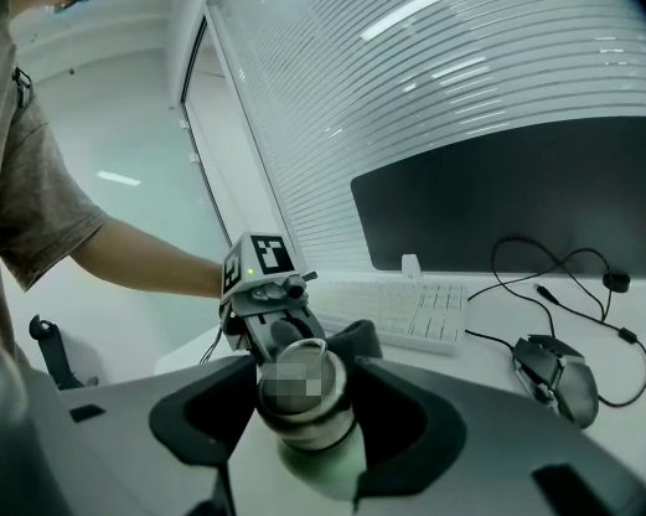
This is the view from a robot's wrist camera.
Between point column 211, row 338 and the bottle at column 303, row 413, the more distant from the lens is point column 211, row 338.
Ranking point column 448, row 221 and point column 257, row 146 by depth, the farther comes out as point column 257, row 146.
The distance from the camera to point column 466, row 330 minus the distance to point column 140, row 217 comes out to -81.2 cm.
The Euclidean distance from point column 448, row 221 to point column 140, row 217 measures 177.3 cm.
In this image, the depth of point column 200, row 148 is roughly 130.0 cm.
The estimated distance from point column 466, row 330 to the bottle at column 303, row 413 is 25.6 cm.
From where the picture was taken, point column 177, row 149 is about 116.0 cm away.
